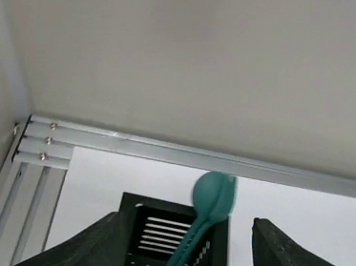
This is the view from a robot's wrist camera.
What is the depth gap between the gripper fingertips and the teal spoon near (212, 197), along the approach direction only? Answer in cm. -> 12.7 cm.
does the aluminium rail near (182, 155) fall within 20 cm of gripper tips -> No.
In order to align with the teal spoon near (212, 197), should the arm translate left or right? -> Right.
